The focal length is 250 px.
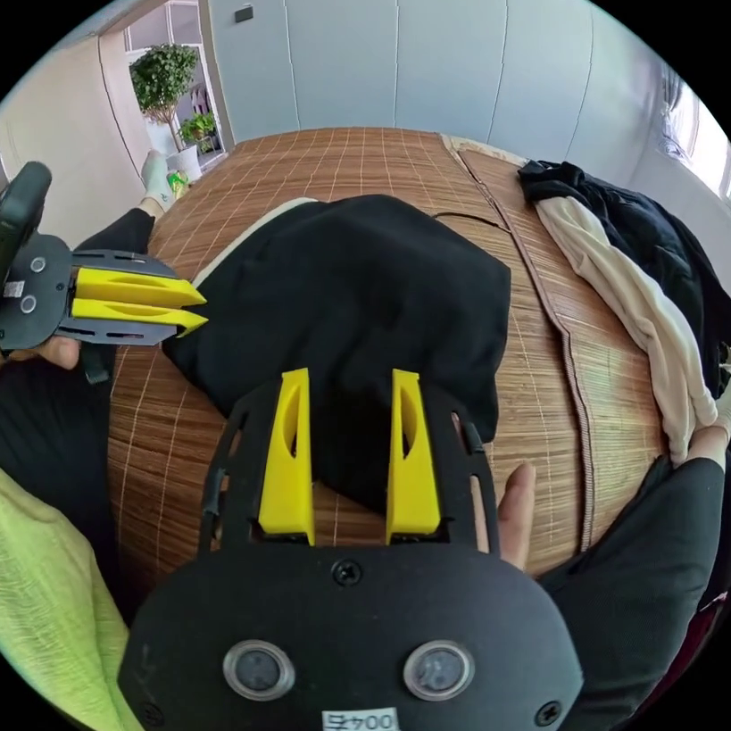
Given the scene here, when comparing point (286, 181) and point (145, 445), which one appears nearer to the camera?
point (145, 445)

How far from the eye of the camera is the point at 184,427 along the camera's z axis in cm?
22.0

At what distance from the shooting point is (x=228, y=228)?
0.386 meters

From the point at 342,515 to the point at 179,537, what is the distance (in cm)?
17.2

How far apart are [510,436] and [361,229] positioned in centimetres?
26.8

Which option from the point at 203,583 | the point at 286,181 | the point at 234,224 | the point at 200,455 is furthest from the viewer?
the point at 286,181

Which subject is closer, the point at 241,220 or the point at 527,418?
the point at 527,418

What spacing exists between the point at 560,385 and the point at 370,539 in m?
0.269

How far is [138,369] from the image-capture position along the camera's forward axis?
252 millimetres

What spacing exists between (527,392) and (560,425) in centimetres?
5.4

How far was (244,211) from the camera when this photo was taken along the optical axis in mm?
416

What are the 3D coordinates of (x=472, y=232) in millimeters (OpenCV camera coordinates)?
(186, -232, 380)

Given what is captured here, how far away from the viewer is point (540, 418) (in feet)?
0.745

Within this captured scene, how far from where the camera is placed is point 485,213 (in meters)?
0.420

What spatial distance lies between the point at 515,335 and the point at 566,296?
0.158 meters

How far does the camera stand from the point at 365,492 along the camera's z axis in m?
0.187

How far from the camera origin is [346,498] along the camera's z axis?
0.644 feet

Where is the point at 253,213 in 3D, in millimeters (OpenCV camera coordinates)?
(-213, -299, 408)

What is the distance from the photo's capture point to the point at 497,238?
1.236 feet

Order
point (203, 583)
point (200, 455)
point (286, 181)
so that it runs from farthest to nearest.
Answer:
point (286, 181) → point (200, 455) → point (203, 583)

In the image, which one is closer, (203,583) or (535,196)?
(203,583)

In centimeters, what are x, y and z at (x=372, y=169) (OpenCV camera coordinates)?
(2.3, -49.3, 52.2)

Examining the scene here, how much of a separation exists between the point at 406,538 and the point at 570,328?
1.228ft
